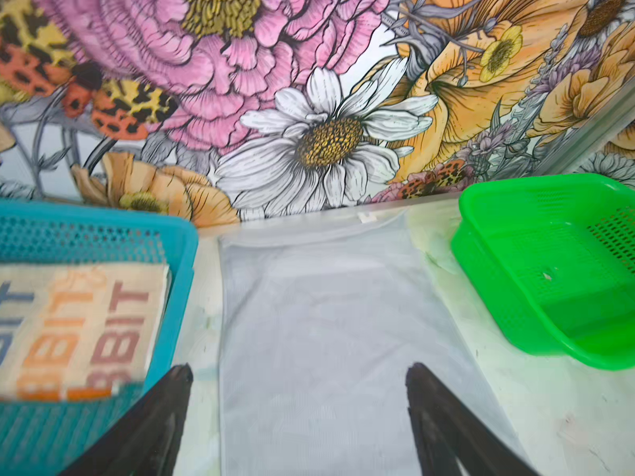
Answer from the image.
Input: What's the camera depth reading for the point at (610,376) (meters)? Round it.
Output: 0.42 m
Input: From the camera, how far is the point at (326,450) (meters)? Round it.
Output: 0.30 m
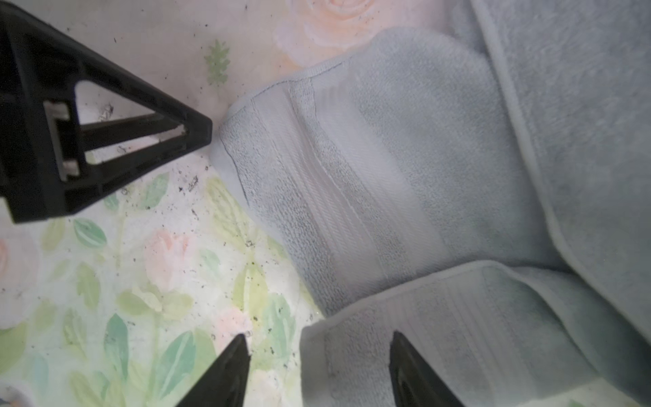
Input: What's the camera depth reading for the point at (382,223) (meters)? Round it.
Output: 0.15 m
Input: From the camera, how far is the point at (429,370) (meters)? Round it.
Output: 0.07 m
